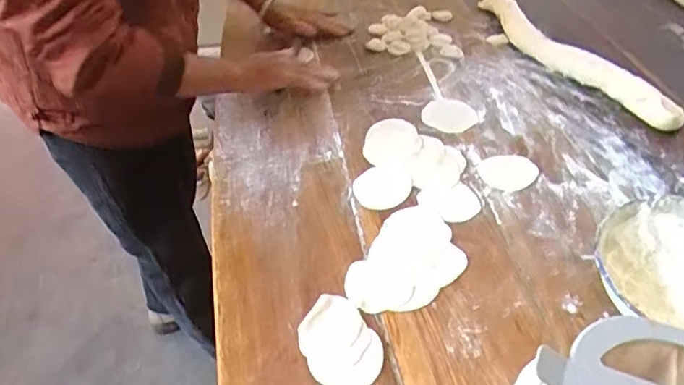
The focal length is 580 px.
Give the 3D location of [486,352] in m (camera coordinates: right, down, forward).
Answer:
(0.140, 0.154, 0.558)

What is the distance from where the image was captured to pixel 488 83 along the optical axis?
3.015 ft

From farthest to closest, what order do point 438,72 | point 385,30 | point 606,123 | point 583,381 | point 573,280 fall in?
point 385,30 > point 438,72 > point 606,123 > point 573,280 > point 583,381

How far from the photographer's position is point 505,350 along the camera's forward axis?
1.824 ft

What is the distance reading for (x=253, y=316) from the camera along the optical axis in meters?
0.602

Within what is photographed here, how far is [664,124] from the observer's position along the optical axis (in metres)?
0.807

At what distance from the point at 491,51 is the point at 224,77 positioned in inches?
18.42

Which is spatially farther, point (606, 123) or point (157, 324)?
point (157, 324)

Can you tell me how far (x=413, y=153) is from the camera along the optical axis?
0.778m

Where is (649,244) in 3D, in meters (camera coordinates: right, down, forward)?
(0.310, 0.052, 0.580)

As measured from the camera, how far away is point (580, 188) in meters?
0.724

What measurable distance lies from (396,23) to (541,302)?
2.129 ft

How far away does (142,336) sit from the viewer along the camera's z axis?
1.522 m

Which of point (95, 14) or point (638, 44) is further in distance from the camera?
point (638, 44)

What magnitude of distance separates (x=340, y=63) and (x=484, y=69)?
9.63 inches

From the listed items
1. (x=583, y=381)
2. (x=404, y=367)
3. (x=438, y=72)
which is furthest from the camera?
(x=438, y=72)

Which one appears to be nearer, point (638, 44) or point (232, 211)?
point (232, 211)

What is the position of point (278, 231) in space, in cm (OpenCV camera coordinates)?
(-7.7, 4.8, 69.9)

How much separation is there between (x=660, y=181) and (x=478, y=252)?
0.277 metres

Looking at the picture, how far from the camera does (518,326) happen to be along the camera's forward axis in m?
0.576

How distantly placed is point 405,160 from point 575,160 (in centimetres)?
22.6

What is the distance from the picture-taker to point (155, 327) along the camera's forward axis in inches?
58.58

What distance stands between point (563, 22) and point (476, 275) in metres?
0.667
